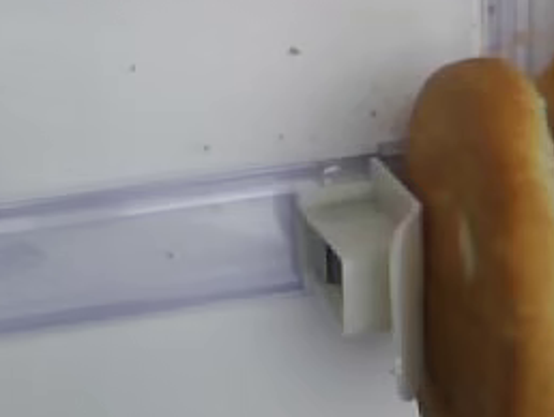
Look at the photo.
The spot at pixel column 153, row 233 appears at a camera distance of two hundred sixty millimetres.
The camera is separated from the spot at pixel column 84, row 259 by two hundred fifty-nine millimetres.
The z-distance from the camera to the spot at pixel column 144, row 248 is two hundred sixty-one millimetres.
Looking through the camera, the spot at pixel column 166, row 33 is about two hundred forty-four millimetres away.
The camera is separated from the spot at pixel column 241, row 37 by two hundred forty-eight millimetres.
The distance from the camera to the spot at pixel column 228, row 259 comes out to two hundred sixty-five millimetres.
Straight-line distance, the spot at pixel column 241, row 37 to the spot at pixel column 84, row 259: sixty-seven millimetres.
